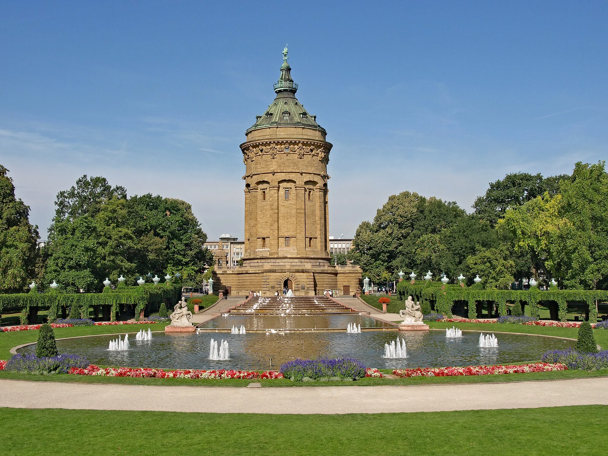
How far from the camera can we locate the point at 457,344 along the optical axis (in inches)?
1122

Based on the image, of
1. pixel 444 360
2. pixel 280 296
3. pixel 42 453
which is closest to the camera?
pixel 42 453

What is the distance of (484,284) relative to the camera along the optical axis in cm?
5822

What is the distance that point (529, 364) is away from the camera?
2030 centimetres

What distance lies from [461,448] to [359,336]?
69.7 ft

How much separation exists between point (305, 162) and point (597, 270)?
131 ft

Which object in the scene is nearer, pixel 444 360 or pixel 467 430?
pixel 467 430

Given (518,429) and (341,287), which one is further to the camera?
(341,287)

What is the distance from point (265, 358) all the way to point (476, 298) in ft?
83.8

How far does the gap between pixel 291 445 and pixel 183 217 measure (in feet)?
219

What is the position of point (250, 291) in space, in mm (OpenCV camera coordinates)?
(-6440, 7647, 68188)

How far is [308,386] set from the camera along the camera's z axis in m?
17.8

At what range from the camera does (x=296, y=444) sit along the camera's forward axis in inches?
462

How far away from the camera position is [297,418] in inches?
540

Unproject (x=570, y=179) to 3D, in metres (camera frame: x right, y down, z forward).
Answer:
(25.29, -4.64, 54.16)

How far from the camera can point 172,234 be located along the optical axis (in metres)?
74.6

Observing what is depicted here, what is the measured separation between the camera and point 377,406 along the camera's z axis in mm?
15078

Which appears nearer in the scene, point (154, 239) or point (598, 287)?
point (598, 287)

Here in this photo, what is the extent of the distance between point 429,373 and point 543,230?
39705mm

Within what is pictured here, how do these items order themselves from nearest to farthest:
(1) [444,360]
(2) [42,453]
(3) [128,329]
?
(2) [42,453] → (1) [444,360] → (3) [128,329]

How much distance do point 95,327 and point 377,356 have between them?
22460 millimetres

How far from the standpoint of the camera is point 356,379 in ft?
61.9

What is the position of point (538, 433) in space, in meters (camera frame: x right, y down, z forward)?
(5.09, 4.47, 12.39)
